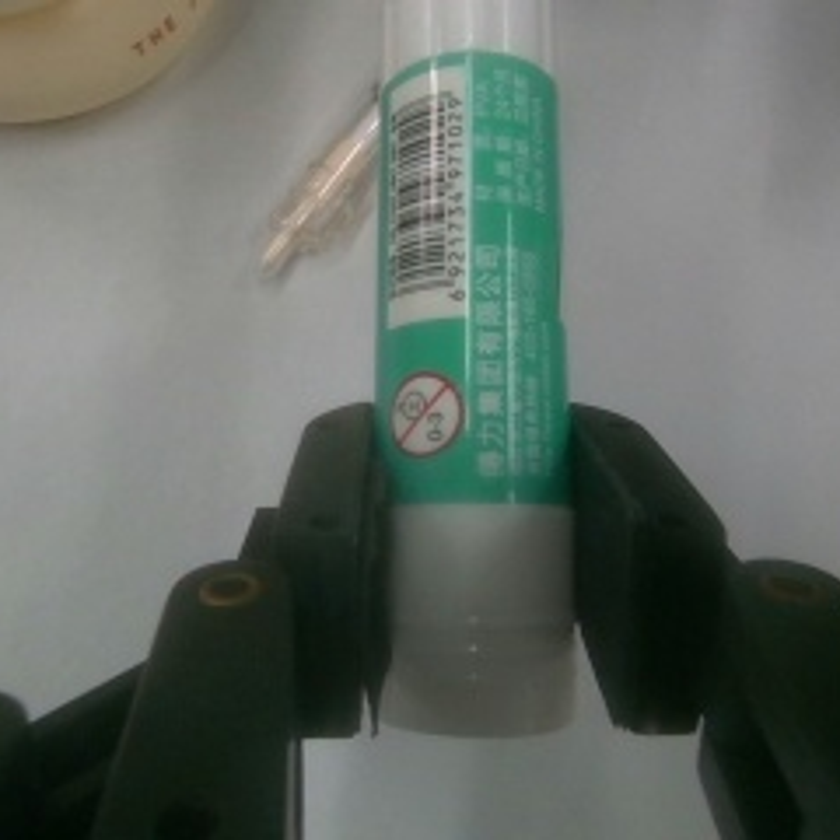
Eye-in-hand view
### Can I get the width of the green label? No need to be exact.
2cm

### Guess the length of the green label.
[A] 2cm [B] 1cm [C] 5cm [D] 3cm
[C] 5cm

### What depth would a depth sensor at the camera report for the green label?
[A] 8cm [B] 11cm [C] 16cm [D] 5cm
[A] 8cm

